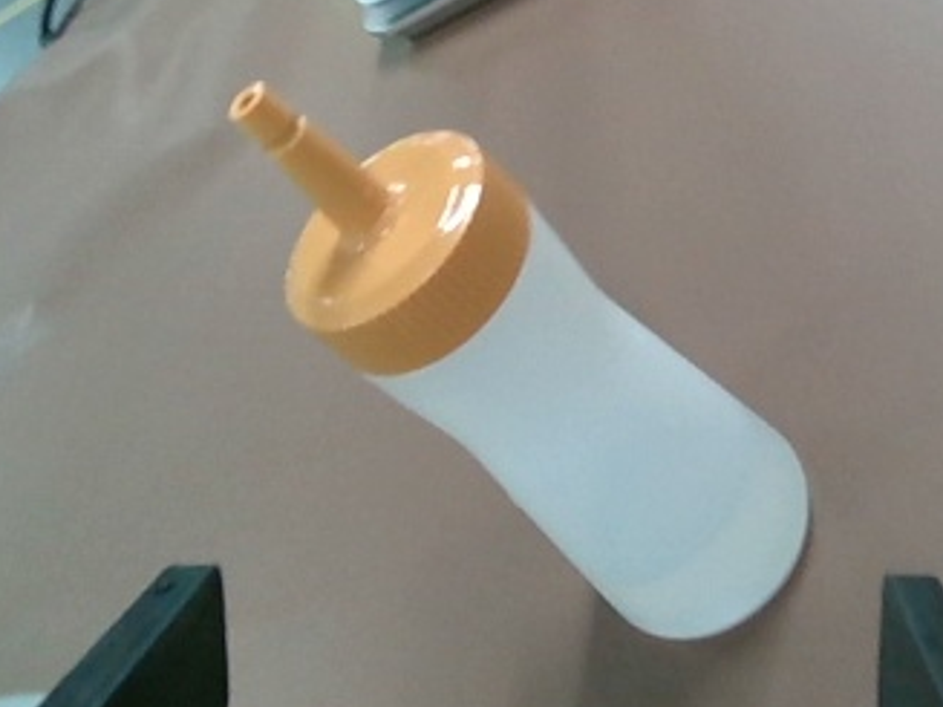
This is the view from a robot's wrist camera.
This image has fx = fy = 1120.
Prompt: What's the remaining forward stroke to the orange cap (millimetres)?
Response: 63

Prompt: Side offset from my fingertips to the orange cap (millimetres)? Use signs: + is right.
Response: -34

Prompt: In the wrist cam, what up/down offset separates the end effector's pointing axis from the orange cap (millimetres)? Use signs: + is down.
Response: -39

